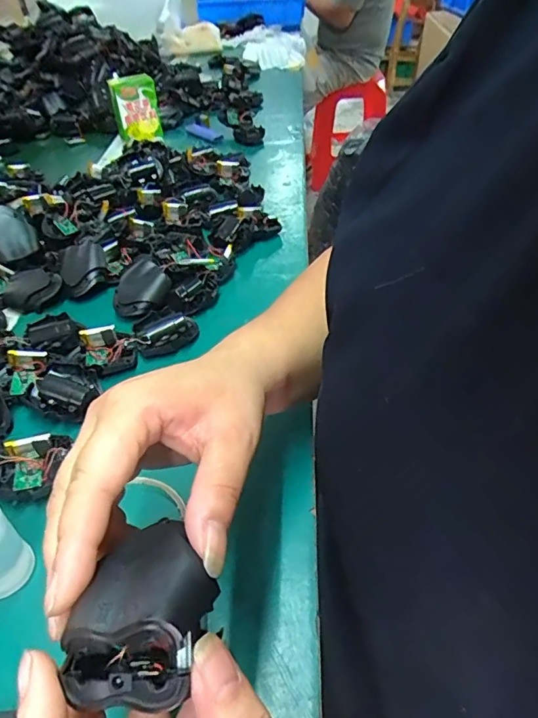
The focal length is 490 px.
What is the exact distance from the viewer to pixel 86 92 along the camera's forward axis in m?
0.94

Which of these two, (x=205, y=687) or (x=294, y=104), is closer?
(x=205, y=687)

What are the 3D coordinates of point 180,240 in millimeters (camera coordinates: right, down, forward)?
(-102, -137, 561)

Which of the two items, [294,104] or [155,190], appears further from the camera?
[294,104]

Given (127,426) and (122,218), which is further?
(122,218)

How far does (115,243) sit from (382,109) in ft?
6.02

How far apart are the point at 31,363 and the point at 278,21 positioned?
53.30 inches

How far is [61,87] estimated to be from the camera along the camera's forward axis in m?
0.95

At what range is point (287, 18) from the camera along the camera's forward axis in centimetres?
137.9

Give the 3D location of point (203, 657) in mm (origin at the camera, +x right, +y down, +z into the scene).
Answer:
(-21, 96, 156)

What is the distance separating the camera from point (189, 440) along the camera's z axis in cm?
22.2

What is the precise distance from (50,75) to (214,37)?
0.56 meters

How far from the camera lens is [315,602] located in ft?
0.98

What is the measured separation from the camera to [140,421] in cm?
20.6

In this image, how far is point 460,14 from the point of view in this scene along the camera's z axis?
1444 mm

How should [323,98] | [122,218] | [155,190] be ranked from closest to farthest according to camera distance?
[122,218]
[155,190]
[323,98]

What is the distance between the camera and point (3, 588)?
0.30 metres

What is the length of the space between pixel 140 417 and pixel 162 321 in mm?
282

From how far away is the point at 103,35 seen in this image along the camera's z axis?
1077mm

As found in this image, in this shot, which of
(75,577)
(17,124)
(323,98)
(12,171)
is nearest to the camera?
(75,577)

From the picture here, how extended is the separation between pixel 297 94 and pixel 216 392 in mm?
975

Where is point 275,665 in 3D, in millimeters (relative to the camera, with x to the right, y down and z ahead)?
(4, 173, 275)

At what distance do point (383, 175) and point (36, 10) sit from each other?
43.94 inches
